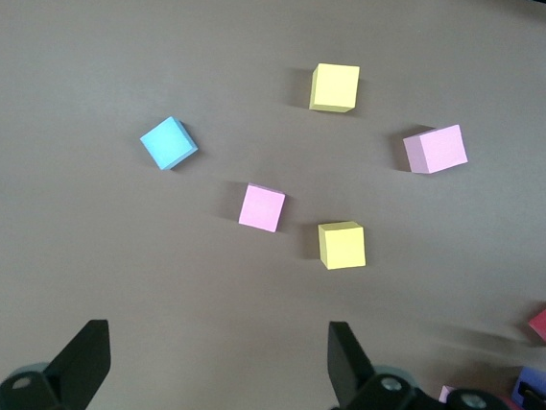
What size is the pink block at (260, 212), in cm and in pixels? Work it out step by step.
Actual size ≈ 6.3 cm
Edges: (256, 227), (267, 188)
Size in the image = √((267 − 256)² + (227 − 188)²) = 41 px
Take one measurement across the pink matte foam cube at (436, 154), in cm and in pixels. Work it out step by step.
Actual size ≈ 6.1 cm
Edges: (431, 131), (440, 170)
Size in the image = √((440 − 431)² + (170 − 131)²) = 40 px
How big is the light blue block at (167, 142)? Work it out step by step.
Actual size ≈ 6.5 cm
Edges: (156, 125), (180, 160)
Size in the image = √((180 − 156)² + (160 − 125)²) = 42 px
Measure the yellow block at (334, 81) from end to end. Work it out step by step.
Actual size ≈ 6.5 cm
Edges: (331, 110), (336, 65)
Size in the image = √((336 − 331)² + (110 − 65)²) = 45 px
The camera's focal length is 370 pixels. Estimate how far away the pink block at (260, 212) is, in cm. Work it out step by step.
Depth = focal length × actual size ÷ size in the image = 370 × 6.3 ÷ 41 = 56.9 cm
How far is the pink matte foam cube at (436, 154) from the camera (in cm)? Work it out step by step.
Depth = focal length × actual size ÷ size in the image = 370 × 6.1 ÷ 40 = 56.4 cm
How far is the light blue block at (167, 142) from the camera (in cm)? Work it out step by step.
Depth = focal length × actual size ÷ size in the image = 370 × 6.5 ÷ 42 = 57.3 cm
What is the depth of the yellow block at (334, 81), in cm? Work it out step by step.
Depth = focal length × actual size ÷ size in the image = 370 × 6.5 ÷ 45 = 53.4 cm
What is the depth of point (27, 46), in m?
0.626
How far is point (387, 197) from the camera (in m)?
0.636
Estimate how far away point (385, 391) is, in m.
0.101
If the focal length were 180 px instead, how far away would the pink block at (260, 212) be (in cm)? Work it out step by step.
Depth = focal length × actual size ÷ size in the image = 180 × 6.3 ÷ 41 = 27.7 cm
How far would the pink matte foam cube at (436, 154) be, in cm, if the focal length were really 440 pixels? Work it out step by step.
Depth = focal length × actual size ÷ size in the image = 440 × 6.1 ÷ 40 = 67.1 cm
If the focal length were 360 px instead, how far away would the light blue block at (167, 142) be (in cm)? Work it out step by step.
Depth = focal length × actual size ÷ size in the image = 360 × 6.5 ÷ 42 = 55.7 cm
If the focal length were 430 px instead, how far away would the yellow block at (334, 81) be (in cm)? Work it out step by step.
Depth = focal length × actual size ÷ size in the image = 430 × 6.5 ÷ 45 = 62.1 cm
